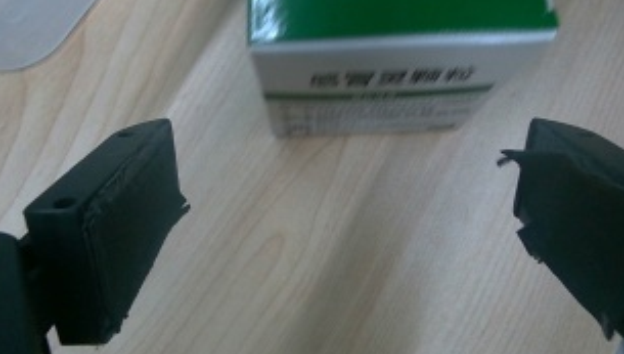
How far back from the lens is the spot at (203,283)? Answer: 16.7cm
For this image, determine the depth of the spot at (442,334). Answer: 16.2cm
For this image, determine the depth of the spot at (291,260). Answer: 16.8cm
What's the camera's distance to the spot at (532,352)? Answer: 16.0cm
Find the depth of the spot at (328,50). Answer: 10.7cm
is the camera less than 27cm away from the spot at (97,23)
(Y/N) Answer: Y
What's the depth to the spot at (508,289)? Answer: 16.5cm
